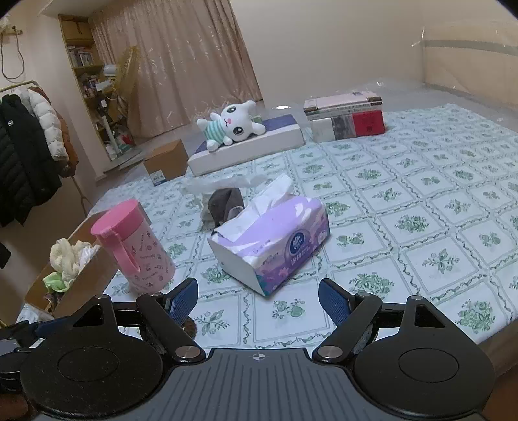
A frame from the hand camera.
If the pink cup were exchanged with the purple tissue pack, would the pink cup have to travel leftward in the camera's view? No
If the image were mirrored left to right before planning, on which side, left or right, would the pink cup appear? Right
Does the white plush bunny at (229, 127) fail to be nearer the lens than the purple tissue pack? Yes
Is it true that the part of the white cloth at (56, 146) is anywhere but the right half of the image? Yes
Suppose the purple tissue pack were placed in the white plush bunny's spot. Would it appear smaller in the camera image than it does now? Yes
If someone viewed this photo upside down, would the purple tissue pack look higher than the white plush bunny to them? Yes
